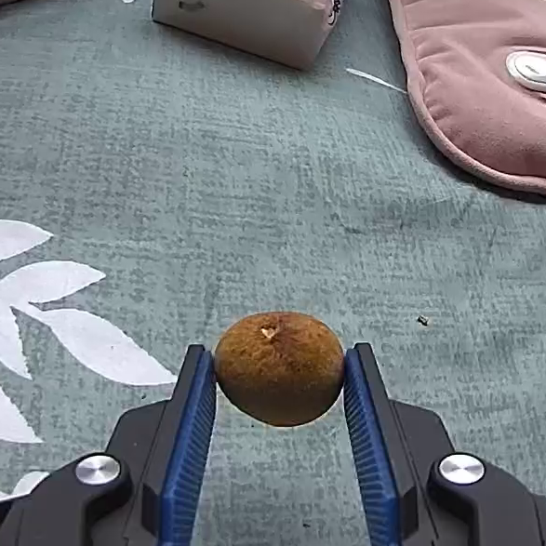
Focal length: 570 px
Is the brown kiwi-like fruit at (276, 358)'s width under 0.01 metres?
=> Nope.
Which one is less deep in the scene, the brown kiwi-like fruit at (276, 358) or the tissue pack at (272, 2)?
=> The brown kiwi-like fruit.
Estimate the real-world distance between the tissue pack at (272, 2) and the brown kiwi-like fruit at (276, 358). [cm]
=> 20.5 centimetres.
